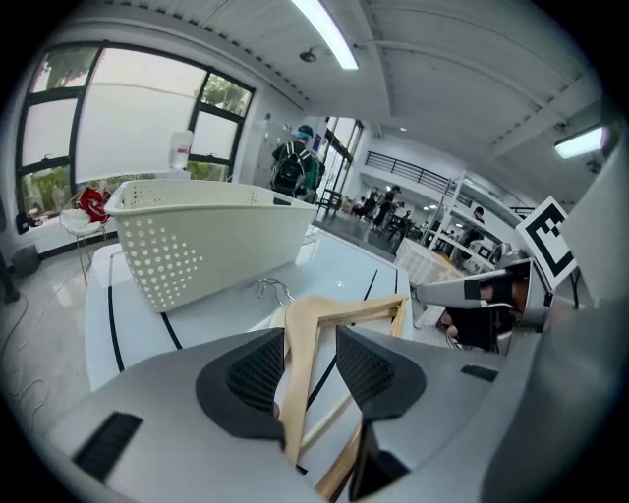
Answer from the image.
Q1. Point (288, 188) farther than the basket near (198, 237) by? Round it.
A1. 153 cm

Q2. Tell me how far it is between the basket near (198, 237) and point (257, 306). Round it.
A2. 13 cm

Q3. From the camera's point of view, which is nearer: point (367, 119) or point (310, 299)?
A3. Point (310, 299)

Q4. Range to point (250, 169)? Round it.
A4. 221 cm

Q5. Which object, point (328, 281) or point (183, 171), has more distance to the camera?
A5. Point (183, 171)

